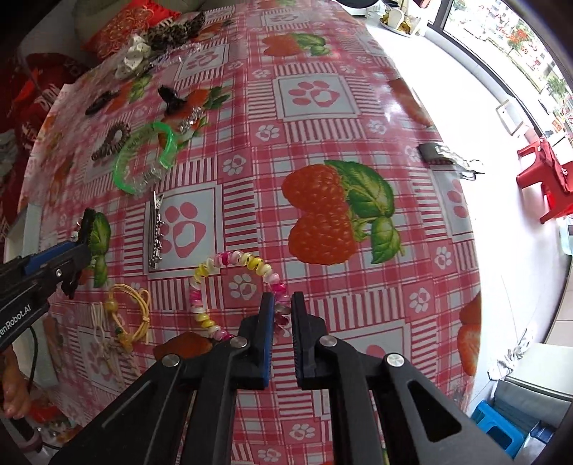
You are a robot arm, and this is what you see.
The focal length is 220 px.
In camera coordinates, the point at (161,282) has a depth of 155 mm.
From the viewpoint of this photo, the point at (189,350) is 143 mm away.
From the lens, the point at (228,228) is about 158 mm away.
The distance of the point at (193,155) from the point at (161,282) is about 112 mm.
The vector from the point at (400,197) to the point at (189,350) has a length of 202 mm.
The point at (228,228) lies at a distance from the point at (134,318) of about 117 mm.
